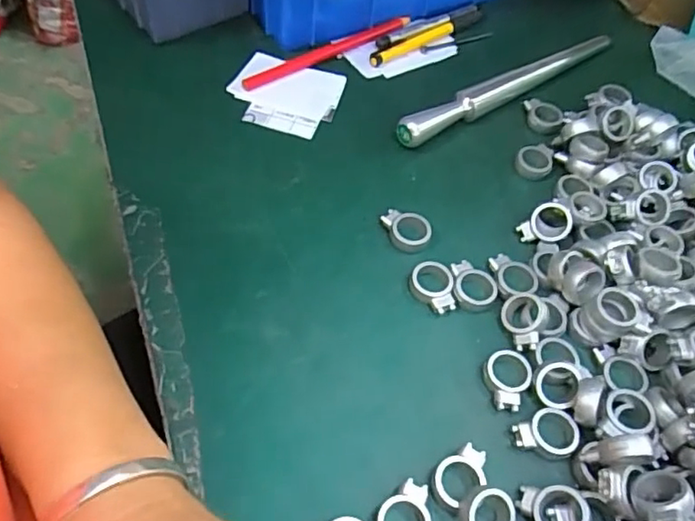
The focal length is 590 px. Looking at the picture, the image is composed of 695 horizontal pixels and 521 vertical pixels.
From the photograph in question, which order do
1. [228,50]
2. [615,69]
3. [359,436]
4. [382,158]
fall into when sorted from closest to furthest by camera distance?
[359,436] < [382,158] < [228,50] < [615,69]

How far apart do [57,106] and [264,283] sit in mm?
1416

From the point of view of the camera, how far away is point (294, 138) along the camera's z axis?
1.405 ft

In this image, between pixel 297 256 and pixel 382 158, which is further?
pixel 382 158

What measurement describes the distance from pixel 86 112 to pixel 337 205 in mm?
1314

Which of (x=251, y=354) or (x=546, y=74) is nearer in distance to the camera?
(x=251, y=354)

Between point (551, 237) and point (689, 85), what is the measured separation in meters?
0.147

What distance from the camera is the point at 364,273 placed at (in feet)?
1.215

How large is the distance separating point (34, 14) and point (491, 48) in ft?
5.202

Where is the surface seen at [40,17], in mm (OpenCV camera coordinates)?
(-850, -675, 1632)

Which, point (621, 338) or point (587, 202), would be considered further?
point (587, 202)

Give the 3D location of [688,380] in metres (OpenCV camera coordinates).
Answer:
(0.184, 0.064, 0.316)

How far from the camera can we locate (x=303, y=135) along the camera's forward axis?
432 millimetres

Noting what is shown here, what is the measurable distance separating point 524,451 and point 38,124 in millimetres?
1526

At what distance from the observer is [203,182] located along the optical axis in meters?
0.396

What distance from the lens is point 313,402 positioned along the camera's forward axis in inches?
12.46

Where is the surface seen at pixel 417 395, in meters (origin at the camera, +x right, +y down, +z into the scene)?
(0.039, 0.075, 0.326)

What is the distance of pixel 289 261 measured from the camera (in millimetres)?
367

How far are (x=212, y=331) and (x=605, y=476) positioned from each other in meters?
0.216

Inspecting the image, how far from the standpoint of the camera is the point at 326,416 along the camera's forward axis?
0.312 metres

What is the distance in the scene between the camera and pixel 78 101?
4.942ft

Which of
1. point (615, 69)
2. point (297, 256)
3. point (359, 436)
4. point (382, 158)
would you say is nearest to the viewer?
point (359, 436)

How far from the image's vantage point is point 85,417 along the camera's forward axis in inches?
8.91
